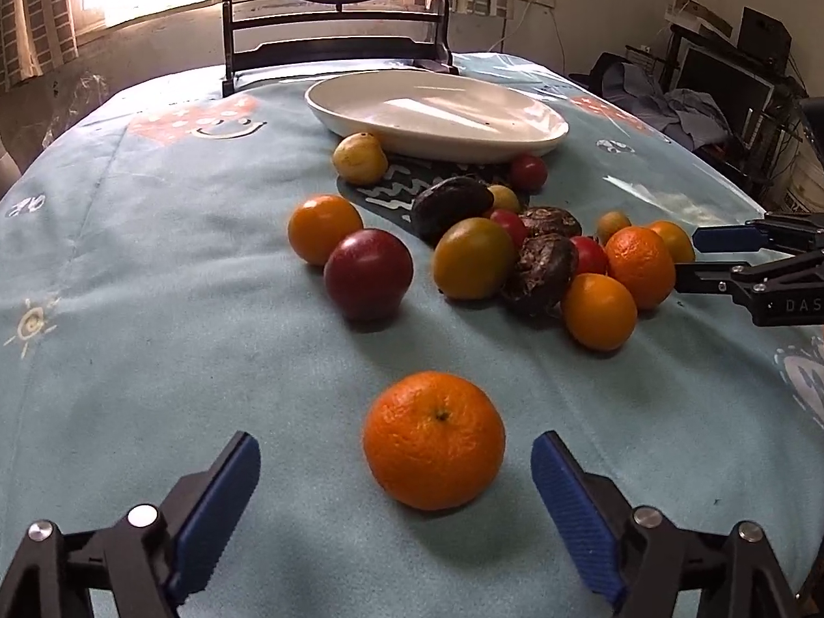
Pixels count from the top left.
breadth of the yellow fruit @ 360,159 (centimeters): 4
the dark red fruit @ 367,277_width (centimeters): 3
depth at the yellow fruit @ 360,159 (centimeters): 26
